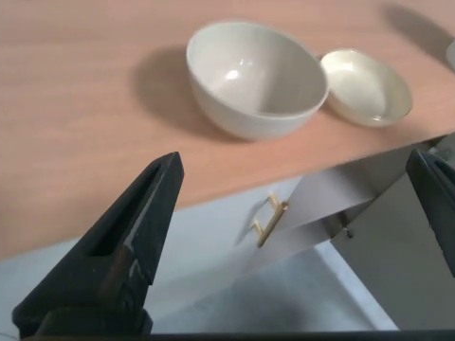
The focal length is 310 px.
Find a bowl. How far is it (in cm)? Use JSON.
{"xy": [259, 81], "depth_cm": 37.0}
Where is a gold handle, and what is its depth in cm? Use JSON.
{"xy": [280, 206], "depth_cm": 40.1}
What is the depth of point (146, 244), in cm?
9.0
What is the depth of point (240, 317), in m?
0.924
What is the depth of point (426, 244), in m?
0.721
